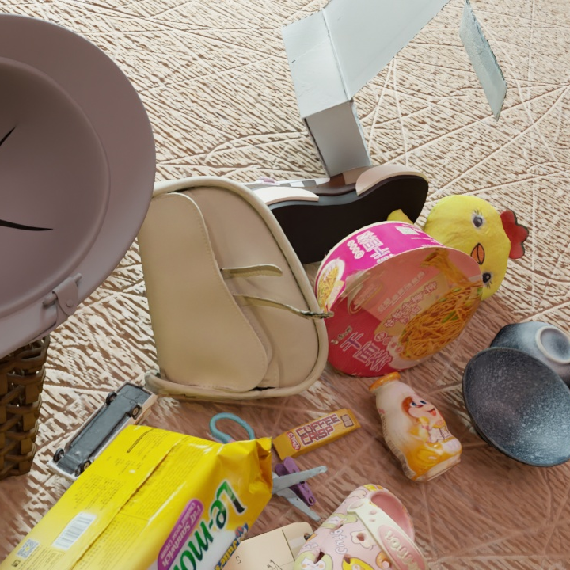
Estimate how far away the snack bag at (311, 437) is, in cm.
72.7
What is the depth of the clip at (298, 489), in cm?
68.8
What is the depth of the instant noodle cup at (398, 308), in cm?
76.7
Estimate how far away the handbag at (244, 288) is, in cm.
68.2
